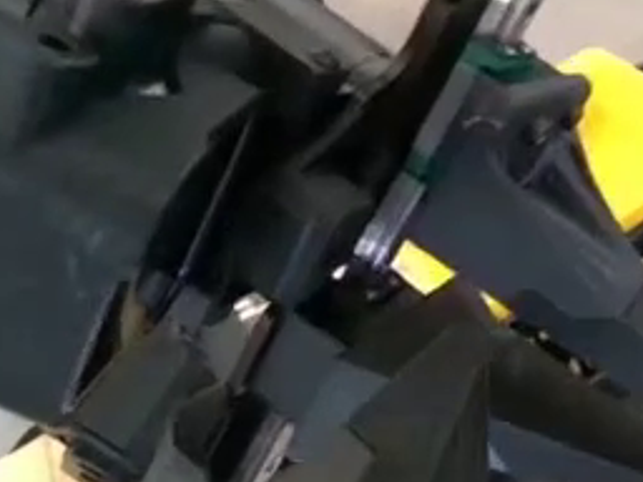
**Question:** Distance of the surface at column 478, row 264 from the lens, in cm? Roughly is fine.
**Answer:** Approximately 16 cm

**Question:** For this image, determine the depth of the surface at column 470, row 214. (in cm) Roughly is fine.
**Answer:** Approximately 16 cm

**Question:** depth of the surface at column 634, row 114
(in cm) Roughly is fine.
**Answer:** Approximately 41 cm

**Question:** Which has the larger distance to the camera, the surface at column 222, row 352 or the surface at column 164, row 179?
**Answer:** The surface at column 222, row 352

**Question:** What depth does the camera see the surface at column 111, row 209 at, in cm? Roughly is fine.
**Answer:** Approximately 14 cm

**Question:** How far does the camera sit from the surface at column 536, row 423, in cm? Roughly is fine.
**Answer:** Approximately 16 cm

